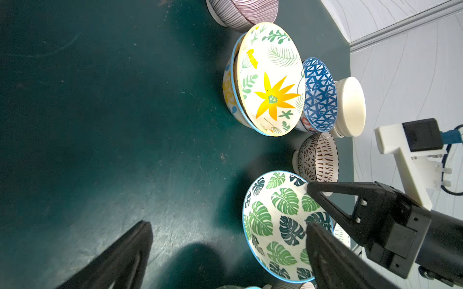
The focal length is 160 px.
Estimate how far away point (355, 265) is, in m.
0.063
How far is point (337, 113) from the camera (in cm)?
28.1
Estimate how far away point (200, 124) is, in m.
0.194
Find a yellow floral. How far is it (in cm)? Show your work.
Position in the image: (274, 96)
Edges: (273, 118), (280, 80)
Size in the image = sqrt((280 - 273)^2 + (118 - 80)^2) = 39 px
True size: about 5.4 cm
Depth = focal length * true size / size in the image = 160 * 5.4 / 39 = 22.2 cm
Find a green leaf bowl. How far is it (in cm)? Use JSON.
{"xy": [280, 208], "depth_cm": 23.6}
